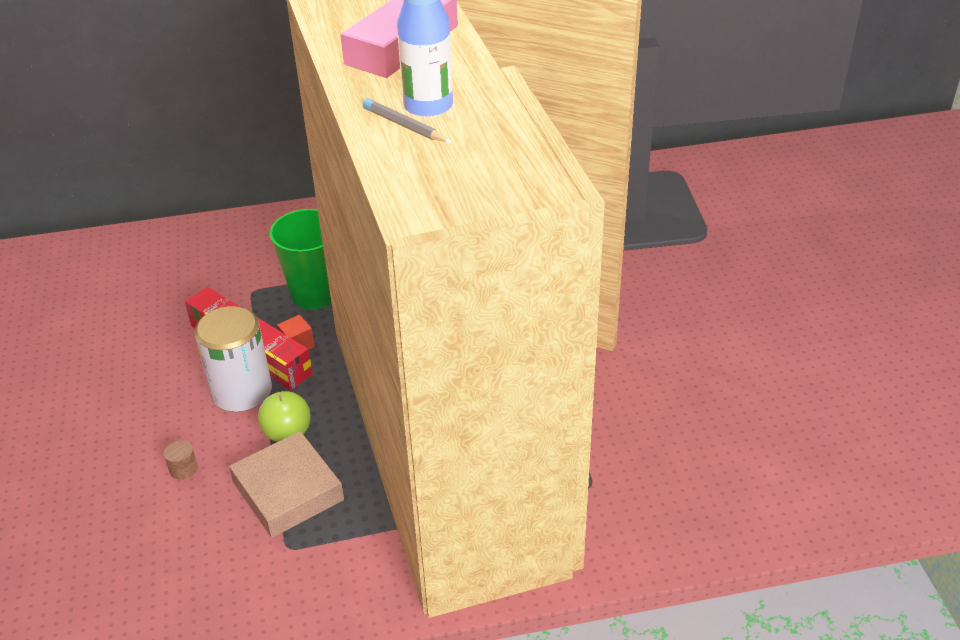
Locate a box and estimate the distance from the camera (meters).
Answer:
[286,483], 1.241 meters

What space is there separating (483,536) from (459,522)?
3.8 cm

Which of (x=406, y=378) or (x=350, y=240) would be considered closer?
(x=406, y=378)

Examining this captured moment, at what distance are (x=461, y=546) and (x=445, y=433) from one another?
16.1 cm

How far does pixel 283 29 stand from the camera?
1614 mm

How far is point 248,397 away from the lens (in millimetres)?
1349

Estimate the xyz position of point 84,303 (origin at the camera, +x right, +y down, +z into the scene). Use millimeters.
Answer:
(-528, -22, 1523)

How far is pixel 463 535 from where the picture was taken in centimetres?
107.4

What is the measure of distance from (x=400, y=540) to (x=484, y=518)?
18.2 centimetres

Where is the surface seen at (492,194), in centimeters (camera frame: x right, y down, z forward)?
(1.0, -9.7, 87.7)

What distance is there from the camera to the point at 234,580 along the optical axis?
1.184 metres

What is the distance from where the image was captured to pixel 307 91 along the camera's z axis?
1.150 m

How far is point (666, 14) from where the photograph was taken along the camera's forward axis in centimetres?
143.4

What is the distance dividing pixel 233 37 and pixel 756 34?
2.356 feet

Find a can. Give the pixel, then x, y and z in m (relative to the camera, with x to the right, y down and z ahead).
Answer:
(233,358), at (-0.282, 0.044, 1.303)

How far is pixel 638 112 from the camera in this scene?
149.3 cm

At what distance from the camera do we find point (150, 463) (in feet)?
4.291

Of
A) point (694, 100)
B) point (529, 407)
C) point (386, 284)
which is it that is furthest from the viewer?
point (694, 100)

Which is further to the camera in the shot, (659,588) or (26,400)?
(26,400)
